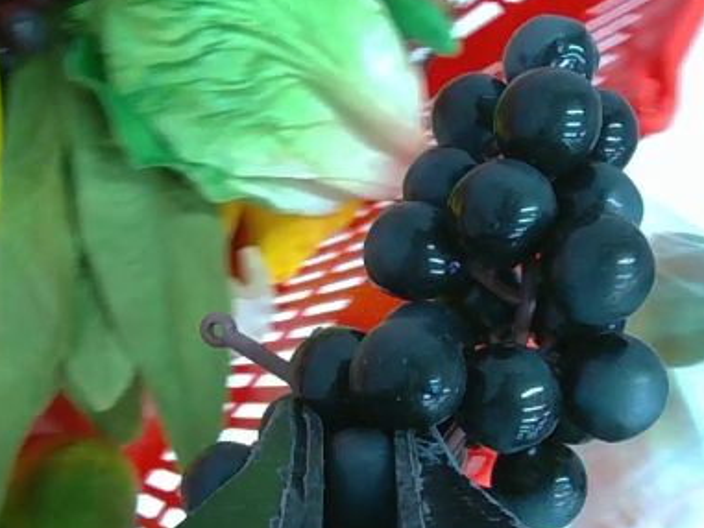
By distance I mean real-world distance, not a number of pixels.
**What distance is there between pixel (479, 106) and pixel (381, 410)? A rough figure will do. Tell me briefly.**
Somewhere around 7 cm.

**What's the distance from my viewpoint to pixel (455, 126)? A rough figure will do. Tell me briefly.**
Estimated at 16 cm.

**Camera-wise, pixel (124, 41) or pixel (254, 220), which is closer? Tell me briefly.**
Pixel (124, 41).

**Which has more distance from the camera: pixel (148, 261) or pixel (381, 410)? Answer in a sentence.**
Pixel (148, 261) lies farther out.

